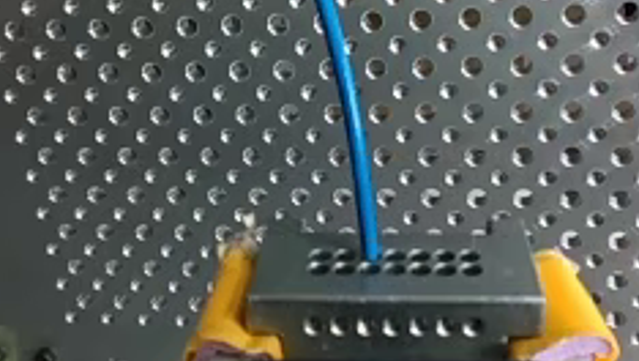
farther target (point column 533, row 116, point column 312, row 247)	point column 533, row 116
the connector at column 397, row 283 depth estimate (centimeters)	11.3
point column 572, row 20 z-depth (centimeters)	31.4
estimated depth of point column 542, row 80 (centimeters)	32.5
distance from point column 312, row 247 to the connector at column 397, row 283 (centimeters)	1.6
